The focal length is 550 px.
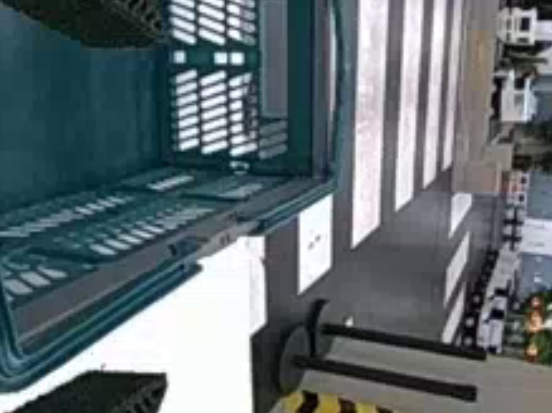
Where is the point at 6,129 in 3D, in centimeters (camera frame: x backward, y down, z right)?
(-36.4, -4.7, -16.1)

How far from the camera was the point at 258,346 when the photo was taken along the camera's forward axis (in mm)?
2357

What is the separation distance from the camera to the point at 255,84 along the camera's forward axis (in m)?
0.442

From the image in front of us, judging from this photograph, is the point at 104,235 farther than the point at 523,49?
No

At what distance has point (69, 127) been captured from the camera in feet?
1.332

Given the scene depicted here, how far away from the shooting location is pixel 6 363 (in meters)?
0.185

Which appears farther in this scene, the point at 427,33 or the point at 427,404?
the point at 427,33

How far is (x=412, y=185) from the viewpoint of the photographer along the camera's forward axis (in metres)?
4.517

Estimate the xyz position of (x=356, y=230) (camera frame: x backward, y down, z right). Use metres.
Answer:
(-3.336, 0.147, 0.502)

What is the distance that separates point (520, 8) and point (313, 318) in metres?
7.163

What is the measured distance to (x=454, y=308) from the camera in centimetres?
772.0

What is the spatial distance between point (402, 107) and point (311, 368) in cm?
215.1

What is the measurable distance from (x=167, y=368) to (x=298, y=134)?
0.262 meters

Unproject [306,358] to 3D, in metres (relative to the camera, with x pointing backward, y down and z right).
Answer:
(-2.568, 0.714, 0.148)

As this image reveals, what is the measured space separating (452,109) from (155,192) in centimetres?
592.2

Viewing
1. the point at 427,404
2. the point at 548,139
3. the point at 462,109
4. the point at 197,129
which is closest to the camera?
the point at 197,129

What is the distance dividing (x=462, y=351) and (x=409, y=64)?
225.2 cm

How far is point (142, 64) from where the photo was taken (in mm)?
467

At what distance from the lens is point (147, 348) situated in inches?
19.89

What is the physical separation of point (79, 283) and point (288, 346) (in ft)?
7.786

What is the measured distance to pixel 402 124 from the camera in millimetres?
3965

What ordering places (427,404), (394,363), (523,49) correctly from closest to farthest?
1. (427,404)
2. (394,363)
3. (523,49)

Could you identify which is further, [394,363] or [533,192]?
[533,192]
